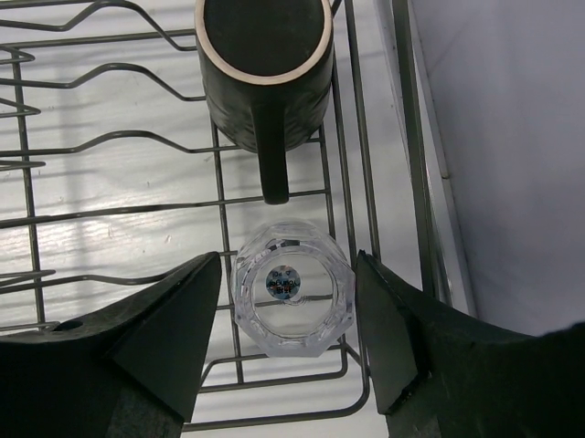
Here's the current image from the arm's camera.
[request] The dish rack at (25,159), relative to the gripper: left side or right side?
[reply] left
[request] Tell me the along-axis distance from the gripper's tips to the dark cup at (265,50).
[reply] 48 mm
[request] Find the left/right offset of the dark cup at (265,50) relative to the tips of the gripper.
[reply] 7 mm to the left
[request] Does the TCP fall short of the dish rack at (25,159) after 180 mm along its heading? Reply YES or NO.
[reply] NO
